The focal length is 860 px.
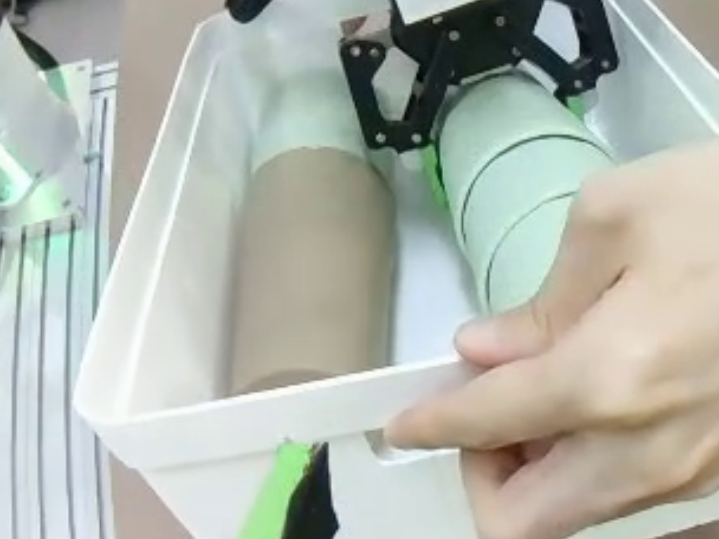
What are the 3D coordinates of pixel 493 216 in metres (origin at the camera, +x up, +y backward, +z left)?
(0.021, -0.340, -0.054)

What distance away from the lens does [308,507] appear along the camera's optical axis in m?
0.129

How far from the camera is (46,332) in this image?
2.708 ft

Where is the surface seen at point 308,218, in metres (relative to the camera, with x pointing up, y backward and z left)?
(0.025, -0.420, 0.025)

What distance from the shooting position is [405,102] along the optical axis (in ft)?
1.498

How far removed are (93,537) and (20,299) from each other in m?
0.276

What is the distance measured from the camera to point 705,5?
71.9 cm

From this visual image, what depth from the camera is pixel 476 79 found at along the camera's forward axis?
0.425m

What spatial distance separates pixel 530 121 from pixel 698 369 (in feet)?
0.692

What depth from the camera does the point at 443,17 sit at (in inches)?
15.37

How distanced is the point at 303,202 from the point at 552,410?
0.252 metres

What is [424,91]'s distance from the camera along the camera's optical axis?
0.420 m

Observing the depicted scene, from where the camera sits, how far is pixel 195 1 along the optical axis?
834 millimetres

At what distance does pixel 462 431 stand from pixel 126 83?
65.7 centimetres
